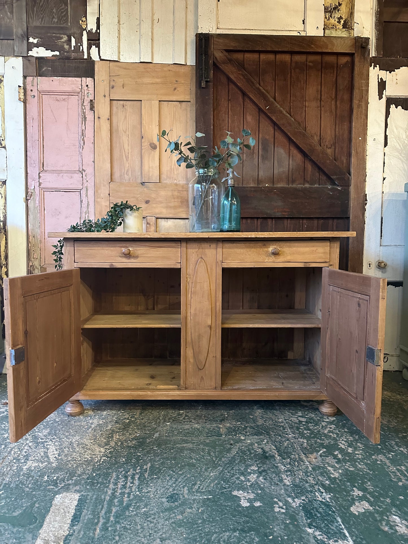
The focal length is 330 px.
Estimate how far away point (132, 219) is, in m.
1.801
